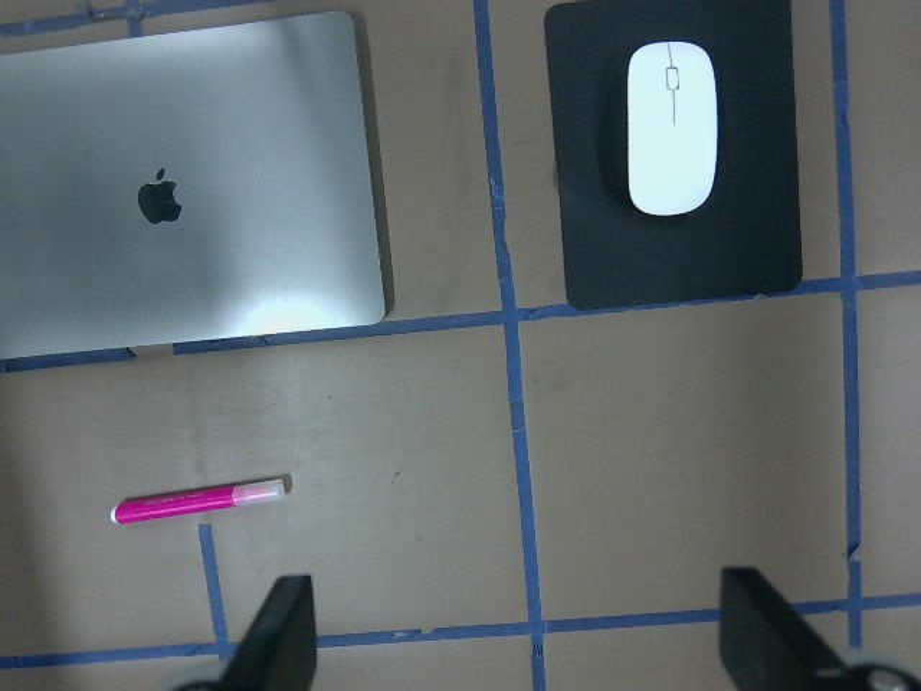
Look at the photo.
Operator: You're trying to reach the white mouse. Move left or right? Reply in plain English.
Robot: To reach the white mouse, the hand has to go right.
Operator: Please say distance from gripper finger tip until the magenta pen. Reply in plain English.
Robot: The Euclidean distance from the gripper fingertips to the magenta pen is 16.3 in.
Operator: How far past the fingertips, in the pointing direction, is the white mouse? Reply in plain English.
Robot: The forward distance from the fingertips along the gripper's pointing direction to the white mouse is 11.8 in.
